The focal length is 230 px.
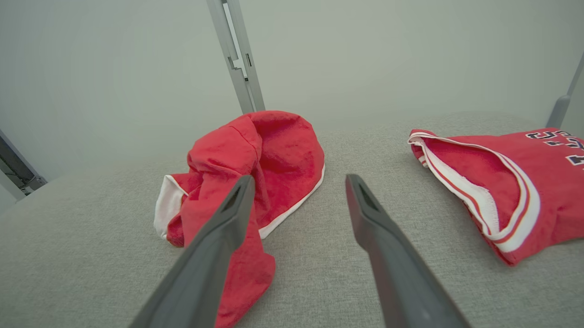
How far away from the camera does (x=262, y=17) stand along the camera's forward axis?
61.0 cm

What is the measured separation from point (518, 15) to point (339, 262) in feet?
2.70

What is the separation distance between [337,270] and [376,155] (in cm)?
19.7

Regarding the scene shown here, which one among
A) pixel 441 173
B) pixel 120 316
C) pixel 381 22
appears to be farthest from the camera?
pixel 381 22

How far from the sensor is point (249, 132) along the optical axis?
9.13 inches

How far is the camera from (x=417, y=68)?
2.166ft

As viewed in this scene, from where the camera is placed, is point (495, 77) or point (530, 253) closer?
point (530, 253)

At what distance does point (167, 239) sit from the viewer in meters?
0.25

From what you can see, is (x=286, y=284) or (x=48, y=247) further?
(x=48, y=247)

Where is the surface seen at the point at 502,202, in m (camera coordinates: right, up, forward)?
(0.187, -0.035, 0.199)

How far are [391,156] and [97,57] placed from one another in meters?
0.88

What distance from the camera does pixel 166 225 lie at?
247mm

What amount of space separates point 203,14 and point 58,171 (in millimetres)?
929

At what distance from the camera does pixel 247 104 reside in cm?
74.8

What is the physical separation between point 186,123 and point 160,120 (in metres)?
0.09

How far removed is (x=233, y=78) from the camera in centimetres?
70.2

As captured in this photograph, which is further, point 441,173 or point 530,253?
point 441,173

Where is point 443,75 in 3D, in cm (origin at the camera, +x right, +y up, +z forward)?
(44.6, 26.2, 66.5)

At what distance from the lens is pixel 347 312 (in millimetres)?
178

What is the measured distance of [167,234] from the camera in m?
0.24

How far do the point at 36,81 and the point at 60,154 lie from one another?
29.8 cm

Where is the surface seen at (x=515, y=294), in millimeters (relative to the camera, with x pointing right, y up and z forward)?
(171, -100, 166)

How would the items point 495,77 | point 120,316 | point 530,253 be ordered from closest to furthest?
point 530,253 < point 120,316 < point 495,77
